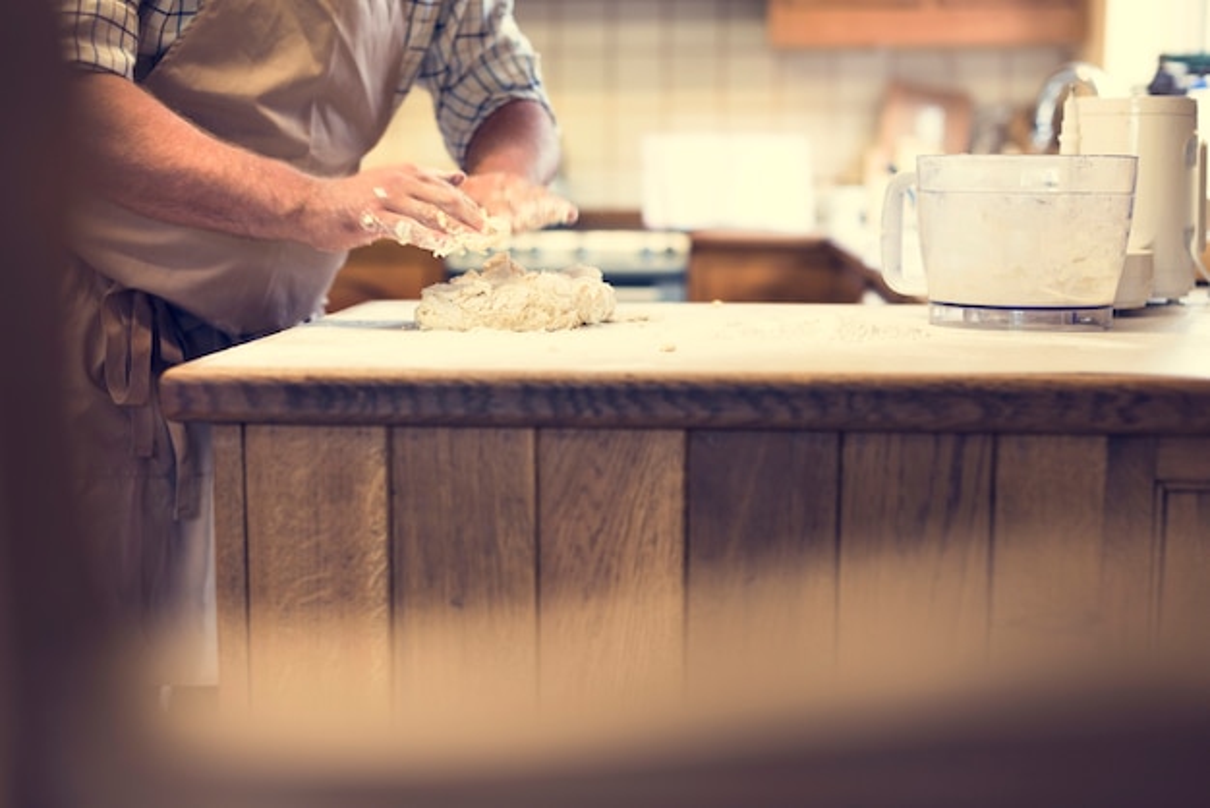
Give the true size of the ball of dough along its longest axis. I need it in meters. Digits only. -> 0.20
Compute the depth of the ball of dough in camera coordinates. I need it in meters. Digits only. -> 2.21
